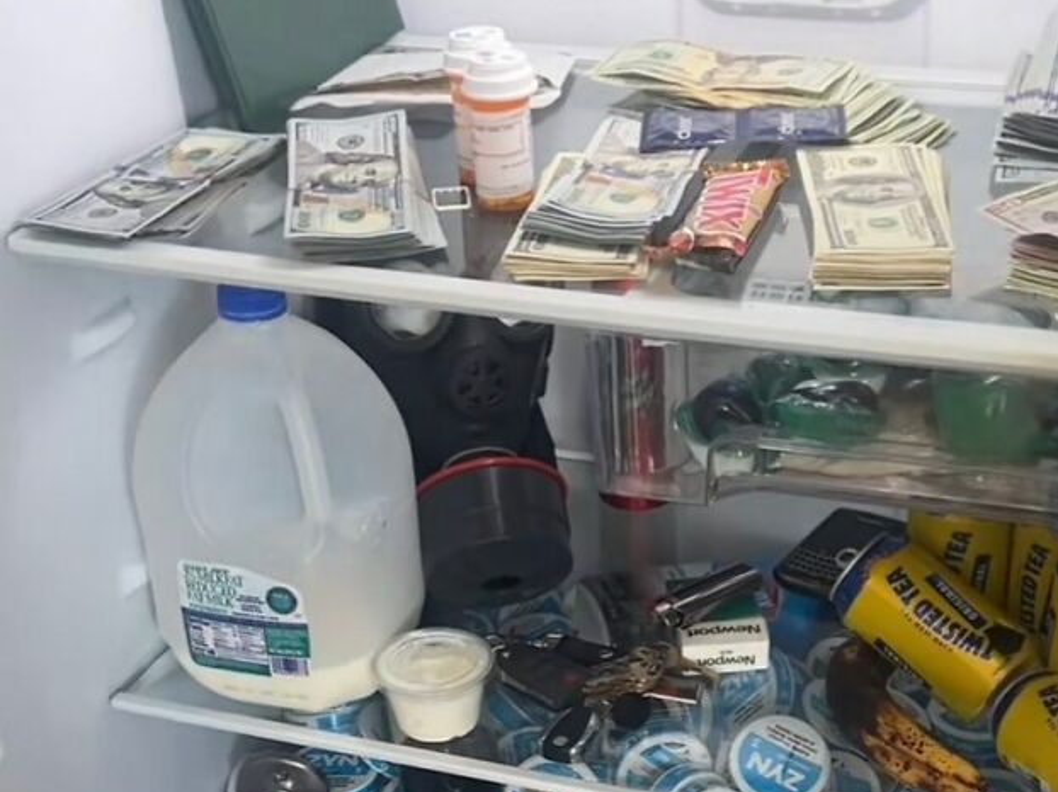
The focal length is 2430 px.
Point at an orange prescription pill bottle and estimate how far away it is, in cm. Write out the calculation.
Location: (502, 128)
Edge pixels: (497, 51), (506, 209)
Apparent span = sqrt((506 - 497)**2 + (209 - 51)**2) = 158 px
Real span ~ 7.9 cm
Depth = focal length * real span / apparent span = 2430 * 7.9 / 158 = 121.5 cm
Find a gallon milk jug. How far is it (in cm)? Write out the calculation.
Location: (276, 509)
Edge pixels: (245, 288), (303, 709)
Apparent span = sqrt((303 - 245)**2 + (709 - 288)**2) = 425 px
Real span ~ 23.5 cm
Depth = focal length * real span / apparent span = 2430 * 23.5 / 425 = 134.4 cm
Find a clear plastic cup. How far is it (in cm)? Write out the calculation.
Location: (436, 682)
Edge pixels: (424, 741), (444, 629)
Apparent span = sqrt((444 - 424)**2 + (741 - 629)**2) = 114 px
Real span ~ 6.3 cm
Depth = focal length * real span / apparent span = 2430 * 6.3 / 114 = 134.3 cm
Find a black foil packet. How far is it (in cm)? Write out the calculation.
Location: (740, 128)
Edge pixels: (642, 130), (846, 124)
Apparent span = sqrt((846 - 642)**2 + (130 - 124)**2) = 204 px
Real span ~ 10.7 cm
Depth = focal length * real span / apparent span = 2430 * 10.7 / 204 = 127.5 cm
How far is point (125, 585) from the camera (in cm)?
137.4
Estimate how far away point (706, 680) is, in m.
1.376
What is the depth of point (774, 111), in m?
1.285
